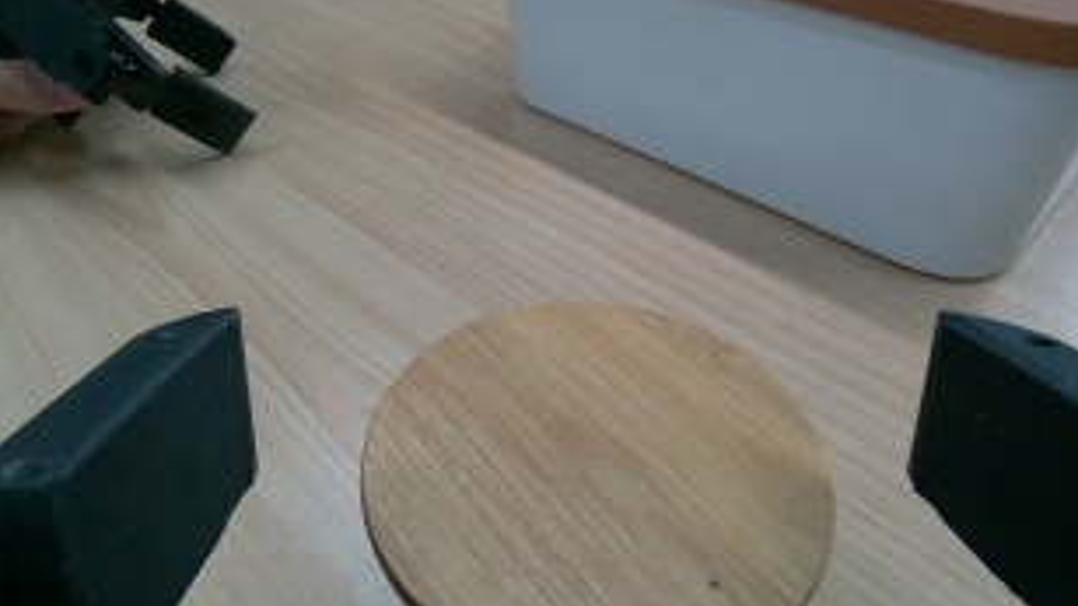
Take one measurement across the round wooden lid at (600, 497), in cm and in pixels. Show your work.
Physical size ≈ 6.5 cm
Edges: (365, 497), (831, 497)
Size in the image = 831 - 365 = 466 px
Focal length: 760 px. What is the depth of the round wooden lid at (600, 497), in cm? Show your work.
Distance = focal length * physical size / size in the image = 760 * 6.5 / 466 = 10.6 cm
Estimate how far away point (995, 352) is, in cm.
8.1
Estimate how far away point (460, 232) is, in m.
0.298
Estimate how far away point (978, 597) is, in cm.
18.2
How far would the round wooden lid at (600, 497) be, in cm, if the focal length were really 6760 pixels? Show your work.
Distance = focal length * physical size / size in the image = 6760 * 6.5 / 466 = 94.3 cm
